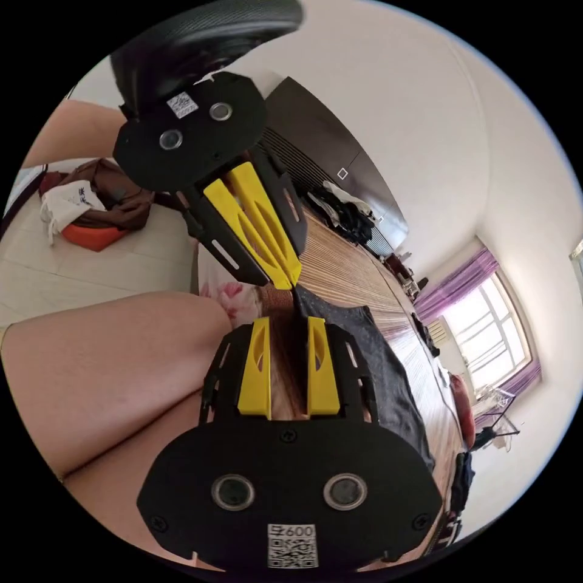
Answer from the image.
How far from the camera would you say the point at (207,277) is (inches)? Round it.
14 in.
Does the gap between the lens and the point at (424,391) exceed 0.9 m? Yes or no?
No
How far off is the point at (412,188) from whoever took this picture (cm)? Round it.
It's roughly 132 cm from the lens.
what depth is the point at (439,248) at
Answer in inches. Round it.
I'd estimate 98 in.
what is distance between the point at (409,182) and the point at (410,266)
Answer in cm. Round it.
That's roughly 200 cm.
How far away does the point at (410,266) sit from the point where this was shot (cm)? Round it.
It's 280 cm away.
